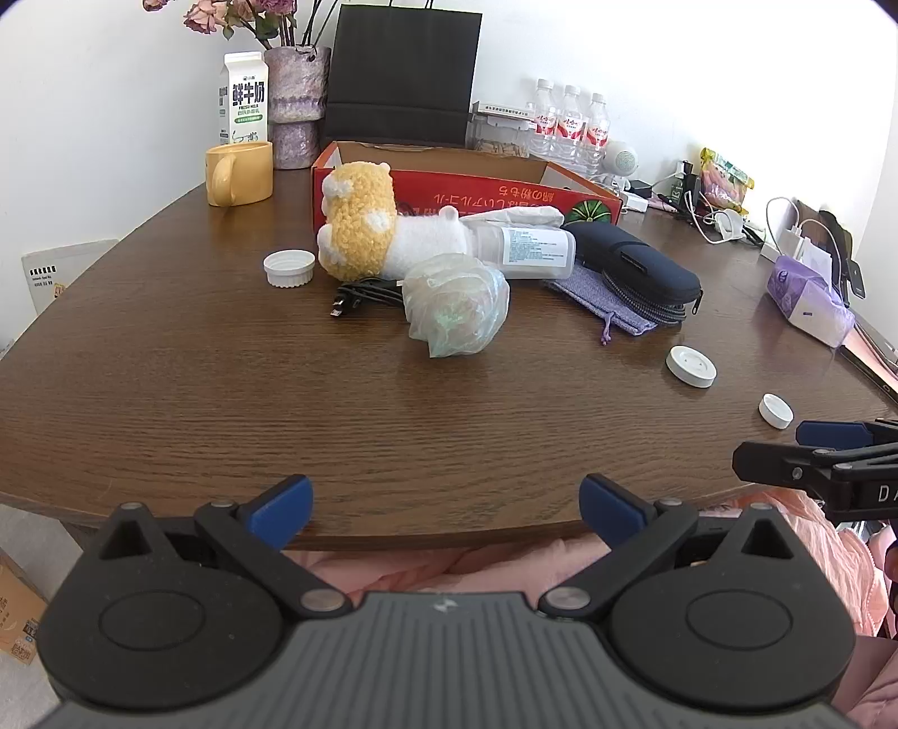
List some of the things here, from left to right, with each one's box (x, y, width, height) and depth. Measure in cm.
1. yellow mug: [206, 141, 67, 66], 44.0 cm
2. milk carton: [218, 52, 50, 92], 50.9 cm
3. white bottle cap: [263, 250, 52, 38], 29.2 cm
4. marbled vase: [264, 47, 67, 122], 55.2 cm
5. red cardboard box: [312, 142, 310, 90], 36.4 cm
6. plush toy: [317, 162, 152, 120], 27.4 cm
7. black cable: [331, 277, 73, 40], 27.6 cm
8. crumpled translucent plastic bag: [402, 253, 108, 105], 21.8 cm
9. clear plastic bottle: [464, 219, 112, 60], 30.9 cm
10. clear plastic bottle: [529, 79, 29, 79], 73.5 cm
11. purple drawstring pouch: [544, 263, 113, 82], 33.6 cm
12. clear plastic bottle: [553, 85, 31, 81], 72.7 cm
13. clear plastic bottle: [578, 93, 32, 87], 76.8 cm
14. black cable: [602, 271, 84, 55], 31.8 cm
15. white bottle cap: [666, 345, 51, 43], 26.7 cm
16. white bottle cap: [759, 394, 35, 36], 23.7 cm

